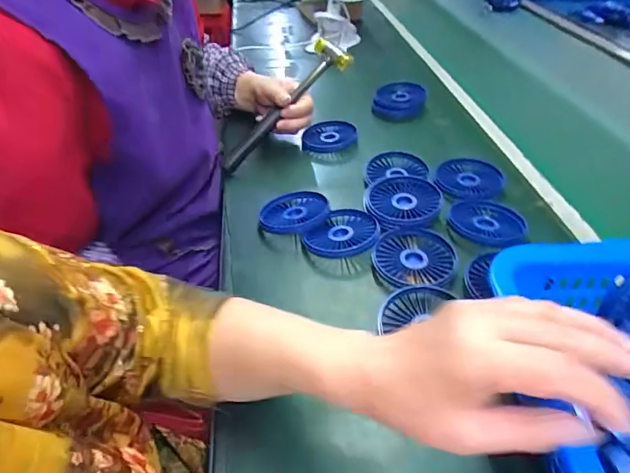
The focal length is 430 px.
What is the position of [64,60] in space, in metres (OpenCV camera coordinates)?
(-0.221, -0.155, 0.377)

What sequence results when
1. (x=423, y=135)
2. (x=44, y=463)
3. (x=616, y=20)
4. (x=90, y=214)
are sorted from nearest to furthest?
(x=44, y=463), (x=90, y=214), (x=423, y=135), (x=616, y=20)

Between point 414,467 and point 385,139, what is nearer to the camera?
point 414,467

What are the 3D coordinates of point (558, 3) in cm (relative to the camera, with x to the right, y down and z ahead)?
(79.7, -76.2, 139.9)

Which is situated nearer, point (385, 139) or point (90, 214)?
point (90, 214)

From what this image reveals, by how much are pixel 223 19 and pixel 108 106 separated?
1706 mm

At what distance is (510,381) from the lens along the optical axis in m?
0.197

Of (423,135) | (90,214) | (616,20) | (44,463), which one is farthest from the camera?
(616,20)

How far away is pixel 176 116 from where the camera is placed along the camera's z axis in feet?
1.695

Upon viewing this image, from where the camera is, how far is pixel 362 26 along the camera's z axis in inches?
42.12

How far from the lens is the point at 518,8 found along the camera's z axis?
1.258 metres

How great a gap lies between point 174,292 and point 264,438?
13.3 cm

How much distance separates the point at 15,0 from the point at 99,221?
0.265 metres

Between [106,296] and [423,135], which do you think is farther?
[423,135]

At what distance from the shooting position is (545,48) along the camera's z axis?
1197 mm

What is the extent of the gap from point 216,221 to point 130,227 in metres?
0.126

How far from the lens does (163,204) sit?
582mm

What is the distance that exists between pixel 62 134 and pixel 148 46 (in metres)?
0.135

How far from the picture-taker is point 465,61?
51.89 inches

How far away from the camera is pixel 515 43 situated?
1232 millimetres

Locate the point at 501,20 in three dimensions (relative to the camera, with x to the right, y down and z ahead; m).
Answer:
(0.550, -0.634, 1.258)

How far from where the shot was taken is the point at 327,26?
976 millimetres

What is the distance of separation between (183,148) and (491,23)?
111.5 cm
